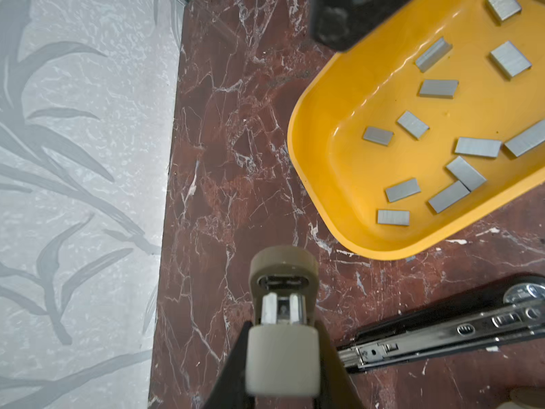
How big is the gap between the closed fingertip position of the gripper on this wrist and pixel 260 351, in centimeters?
3.2

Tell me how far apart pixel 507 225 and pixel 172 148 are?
552 millimetres

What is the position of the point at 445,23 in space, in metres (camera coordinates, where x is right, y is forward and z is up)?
(0.158, 0.199, 0.154)

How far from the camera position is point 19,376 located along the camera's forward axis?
379mm

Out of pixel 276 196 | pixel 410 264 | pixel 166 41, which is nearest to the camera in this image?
pixel 410 264

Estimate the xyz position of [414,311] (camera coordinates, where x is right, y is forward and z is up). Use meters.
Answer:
(0.124, 0.193, -0.087)

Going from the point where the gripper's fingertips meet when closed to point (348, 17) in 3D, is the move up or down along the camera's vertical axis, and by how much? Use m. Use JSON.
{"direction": "up", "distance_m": 0.103}

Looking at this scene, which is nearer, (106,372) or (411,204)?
(411,204)

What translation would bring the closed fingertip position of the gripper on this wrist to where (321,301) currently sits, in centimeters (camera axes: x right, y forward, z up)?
(5.0, 15.9, -5.1)

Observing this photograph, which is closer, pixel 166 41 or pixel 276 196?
pixel 276 196

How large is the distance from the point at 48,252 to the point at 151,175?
21.4 cm

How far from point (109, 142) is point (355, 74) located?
488 mm

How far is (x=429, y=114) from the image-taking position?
0.200 metres

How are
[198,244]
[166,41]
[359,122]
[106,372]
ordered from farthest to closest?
[166,41]
[106,372]
[198,244]
[359,122]

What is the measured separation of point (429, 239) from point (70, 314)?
559 millimetres

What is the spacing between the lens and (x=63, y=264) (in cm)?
42.4

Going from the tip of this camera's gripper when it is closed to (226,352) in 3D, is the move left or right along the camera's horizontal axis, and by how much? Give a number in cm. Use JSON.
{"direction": "left", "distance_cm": 7.1}

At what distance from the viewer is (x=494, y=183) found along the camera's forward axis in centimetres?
16.5

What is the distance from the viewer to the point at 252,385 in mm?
62

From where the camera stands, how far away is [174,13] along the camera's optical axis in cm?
60.0

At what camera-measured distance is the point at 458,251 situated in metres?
0.180

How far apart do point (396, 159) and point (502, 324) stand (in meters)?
0.138

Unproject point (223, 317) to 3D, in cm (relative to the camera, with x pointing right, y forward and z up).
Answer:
(-7.3, 35.4, -16.0)

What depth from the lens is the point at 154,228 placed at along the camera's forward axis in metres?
0.534

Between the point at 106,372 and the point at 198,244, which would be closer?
the point at 198,244

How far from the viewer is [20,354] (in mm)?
381

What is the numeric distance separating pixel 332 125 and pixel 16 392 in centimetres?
58.9
